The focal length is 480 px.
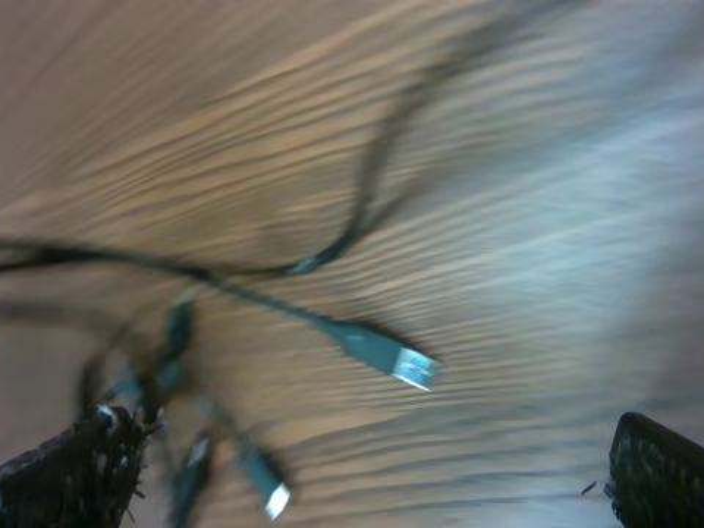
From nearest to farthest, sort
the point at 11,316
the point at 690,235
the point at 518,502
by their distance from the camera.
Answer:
the point at 690,235
the point at 518,502
the point at 11,316

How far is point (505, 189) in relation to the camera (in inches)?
6.63

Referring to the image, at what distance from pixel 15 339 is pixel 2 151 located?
136 millimetres

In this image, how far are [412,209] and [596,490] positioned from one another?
11.8 centimetres

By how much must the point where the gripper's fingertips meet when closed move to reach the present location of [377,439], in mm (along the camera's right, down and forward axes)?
(5, 38, 103)

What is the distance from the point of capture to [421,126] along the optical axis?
18.5cm

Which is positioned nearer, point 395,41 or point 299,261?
point 395,41

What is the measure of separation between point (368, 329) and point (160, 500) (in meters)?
0.17

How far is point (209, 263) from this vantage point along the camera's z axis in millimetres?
248

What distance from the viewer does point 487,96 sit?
0.562 ft

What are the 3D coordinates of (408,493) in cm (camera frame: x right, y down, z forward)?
(2.3, 9.2, 19.0)

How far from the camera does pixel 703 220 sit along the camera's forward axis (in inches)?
5.38

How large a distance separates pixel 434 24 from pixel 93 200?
231mm

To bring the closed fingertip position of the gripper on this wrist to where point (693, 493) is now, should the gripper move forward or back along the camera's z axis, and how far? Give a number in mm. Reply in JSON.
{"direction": "back", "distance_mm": 26}

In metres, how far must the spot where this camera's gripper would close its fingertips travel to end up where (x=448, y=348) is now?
0.09

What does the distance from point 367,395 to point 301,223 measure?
0.08 metres

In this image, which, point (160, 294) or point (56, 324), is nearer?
point (160, 294)

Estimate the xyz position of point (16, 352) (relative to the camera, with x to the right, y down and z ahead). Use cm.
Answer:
(-23.7, 6.3, 35.0)

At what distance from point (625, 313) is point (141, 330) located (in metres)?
0.24

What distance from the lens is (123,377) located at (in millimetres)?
286

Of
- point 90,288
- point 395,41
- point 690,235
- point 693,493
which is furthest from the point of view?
point 90,288

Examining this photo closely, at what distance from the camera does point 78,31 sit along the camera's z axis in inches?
12.11

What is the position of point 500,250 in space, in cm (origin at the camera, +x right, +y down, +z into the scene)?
(5.4, -0.5, 16.9)

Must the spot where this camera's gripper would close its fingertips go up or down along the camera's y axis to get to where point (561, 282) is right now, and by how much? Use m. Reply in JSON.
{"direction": "up", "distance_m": 0.028}

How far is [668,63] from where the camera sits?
141mm

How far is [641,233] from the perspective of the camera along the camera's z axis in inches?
5.73

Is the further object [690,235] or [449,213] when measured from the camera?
[449,213]
